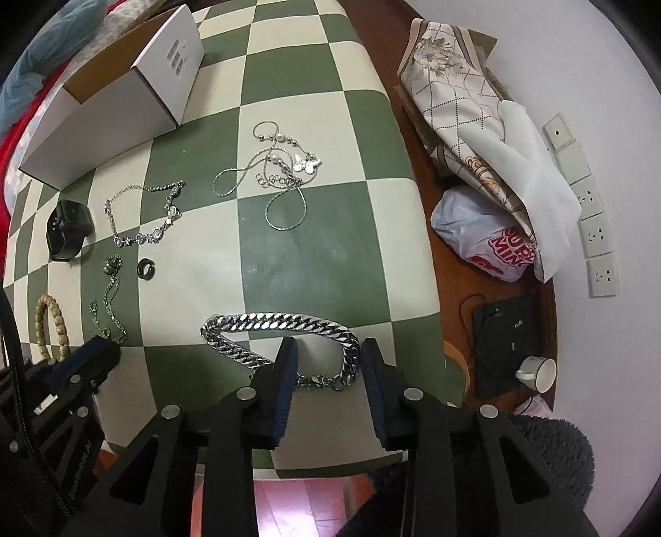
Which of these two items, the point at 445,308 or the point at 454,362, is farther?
the point at 445,308

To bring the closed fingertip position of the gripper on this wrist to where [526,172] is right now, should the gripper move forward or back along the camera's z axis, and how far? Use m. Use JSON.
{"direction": "forward", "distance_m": 0.177}

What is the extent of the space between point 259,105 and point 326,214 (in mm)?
101

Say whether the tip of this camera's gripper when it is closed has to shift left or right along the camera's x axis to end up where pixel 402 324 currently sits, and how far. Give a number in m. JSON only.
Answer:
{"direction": "right", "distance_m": 0.038}

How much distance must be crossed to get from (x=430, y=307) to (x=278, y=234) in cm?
9.2

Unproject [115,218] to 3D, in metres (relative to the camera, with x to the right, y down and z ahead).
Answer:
(-0.160, -0.047, 0.136)

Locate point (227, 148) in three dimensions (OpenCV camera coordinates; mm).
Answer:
(-66, -87, 141)

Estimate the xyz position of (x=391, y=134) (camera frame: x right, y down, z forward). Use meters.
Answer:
(0.041, -0.095, 0.143)

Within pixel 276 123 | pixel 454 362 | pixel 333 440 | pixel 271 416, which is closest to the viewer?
pixel 271 416

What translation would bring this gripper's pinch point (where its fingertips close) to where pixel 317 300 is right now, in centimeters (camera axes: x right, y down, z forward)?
(-0.7, -2.7, 0.2)

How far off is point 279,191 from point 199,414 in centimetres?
11.9

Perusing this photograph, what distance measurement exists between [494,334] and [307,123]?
0.63 meters

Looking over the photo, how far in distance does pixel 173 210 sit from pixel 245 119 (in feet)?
0.26

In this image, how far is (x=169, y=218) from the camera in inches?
5.27

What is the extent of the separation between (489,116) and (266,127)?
513 mm

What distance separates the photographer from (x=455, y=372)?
210 mm

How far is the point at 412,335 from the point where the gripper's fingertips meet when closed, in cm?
4.4

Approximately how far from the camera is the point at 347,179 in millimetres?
138

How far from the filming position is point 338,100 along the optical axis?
0.478ft

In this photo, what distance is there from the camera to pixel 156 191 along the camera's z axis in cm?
13.8

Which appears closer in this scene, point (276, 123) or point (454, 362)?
point (276, 123)

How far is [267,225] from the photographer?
135 mm

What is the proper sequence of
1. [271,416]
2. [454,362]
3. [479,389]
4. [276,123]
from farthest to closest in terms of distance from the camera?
[479,389] > [454,362] > [276,123] > [271,416]

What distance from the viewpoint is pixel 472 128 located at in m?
0.39

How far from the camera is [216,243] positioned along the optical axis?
13.4 cm

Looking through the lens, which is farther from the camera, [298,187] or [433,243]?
[433,243]

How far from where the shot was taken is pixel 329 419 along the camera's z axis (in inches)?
4.87
